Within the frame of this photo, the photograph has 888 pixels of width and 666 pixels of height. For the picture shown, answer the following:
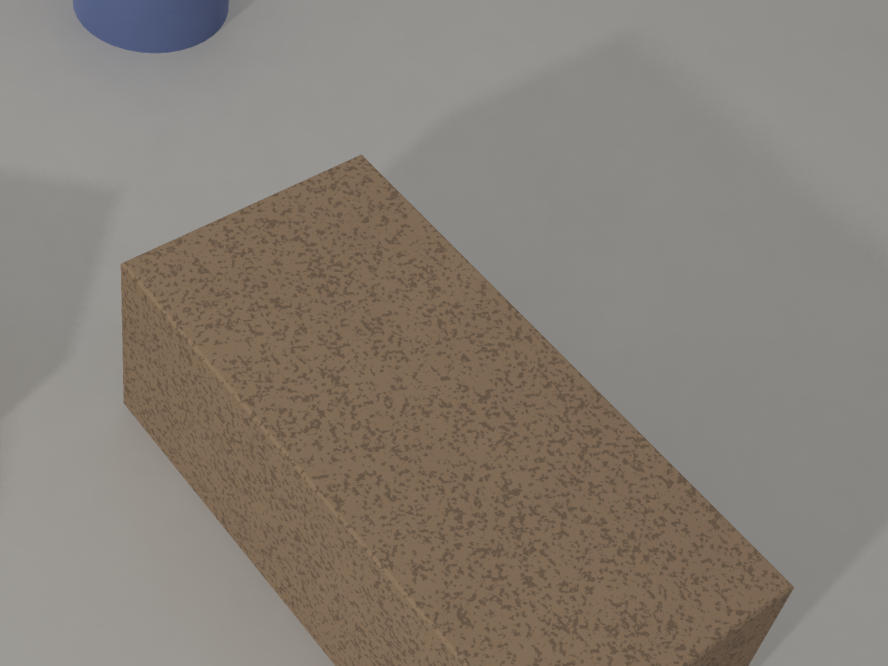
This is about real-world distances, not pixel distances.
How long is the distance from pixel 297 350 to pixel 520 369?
6.2cm

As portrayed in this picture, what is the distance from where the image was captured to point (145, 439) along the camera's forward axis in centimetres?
49.9

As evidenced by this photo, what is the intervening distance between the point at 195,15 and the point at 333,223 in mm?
168

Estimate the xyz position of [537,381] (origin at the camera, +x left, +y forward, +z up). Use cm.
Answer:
(-2.6, 44.9, -1.3)

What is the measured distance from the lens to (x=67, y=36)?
612 mm

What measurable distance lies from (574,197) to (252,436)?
0.670ft

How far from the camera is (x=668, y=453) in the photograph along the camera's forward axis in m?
0.524

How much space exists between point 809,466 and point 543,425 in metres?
0.130

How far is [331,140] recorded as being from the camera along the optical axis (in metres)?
0.596

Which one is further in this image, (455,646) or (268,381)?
(268,381)

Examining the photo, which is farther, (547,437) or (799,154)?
(799,154)

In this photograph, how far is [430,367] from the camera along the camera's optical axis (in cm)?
44.7

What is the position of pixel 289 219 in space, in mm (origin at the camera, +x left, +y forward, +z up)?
(46, 475, 33)

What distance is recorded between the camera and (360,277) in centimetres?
46.5

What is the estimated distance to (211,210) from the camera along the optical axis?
56.5 cm

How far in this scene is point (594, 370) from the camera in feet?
1.779

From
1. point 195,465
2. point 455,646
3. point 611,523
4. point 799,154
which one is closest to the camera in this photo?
point 455,646

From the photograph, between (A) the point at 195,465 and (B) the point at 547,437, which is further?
(A) the point at 195,465

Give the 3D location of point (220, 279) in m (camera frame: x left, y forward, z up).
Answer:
(0.063, 0.457, 0.015)

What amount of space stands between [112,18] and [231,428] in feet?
0.734

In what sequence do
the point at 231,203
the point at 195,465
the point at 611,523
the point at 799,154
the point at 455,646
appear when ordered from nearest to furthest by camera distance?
the point at 455,646
the point at 611,523
the point at 195,465
the point at 231,203
the point at 799,154

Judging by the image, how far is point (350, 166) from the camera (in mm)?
493

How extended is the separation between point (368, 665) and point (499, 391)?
0.270 ft
